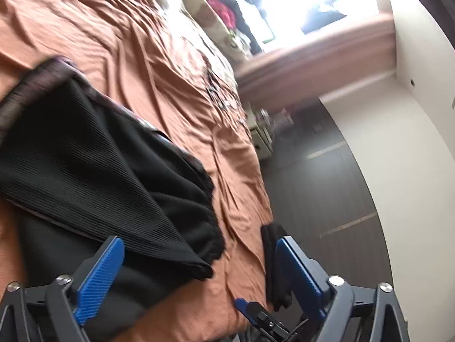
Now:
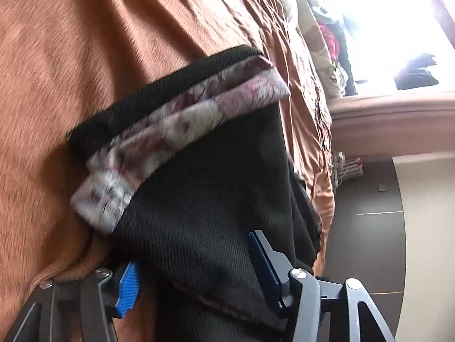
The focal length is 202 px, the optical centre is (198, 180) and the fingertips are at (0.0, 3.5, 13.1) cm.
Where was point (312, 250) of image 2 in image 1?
[191, 186]
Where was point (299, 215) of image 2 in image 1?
[156, 157]
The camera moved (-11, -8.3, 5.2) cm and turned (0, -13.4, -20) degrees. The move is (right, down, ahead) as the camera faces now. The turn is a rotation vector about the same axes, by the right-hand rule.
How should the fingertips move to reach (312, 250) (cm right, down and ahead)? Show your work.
Same point in image 1: (191, 186)
Lens distortion: too large to triangulate
Depth: about 23.4 cm
Right of the camera: about 15.7 cm
Down from the camera: about 9.6 cm
From the fingertips = (right, down, depth) - fingertips = (15.7, 9.6, 23.4) - (0.0, 3.5, 13.1) = (15.7, 6.1, 10.3) cm
Between the fingers? no
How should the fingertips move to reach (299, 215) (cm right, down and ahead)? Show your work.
Same point in image 1: (156, 157)
Lens distortion: too large to triangulate
Depth: about 21.9 cm
Right of the camera: about 12.2 cm
Down from the camera: about 4.1 cm
From the fingertips = (right, down, depth) - fingertips = (12.2, 4.1, 21.9) - (0.0, 3.5, 13.1) = (12.2, 0.6, 8.8) cm
Between the fingers? no
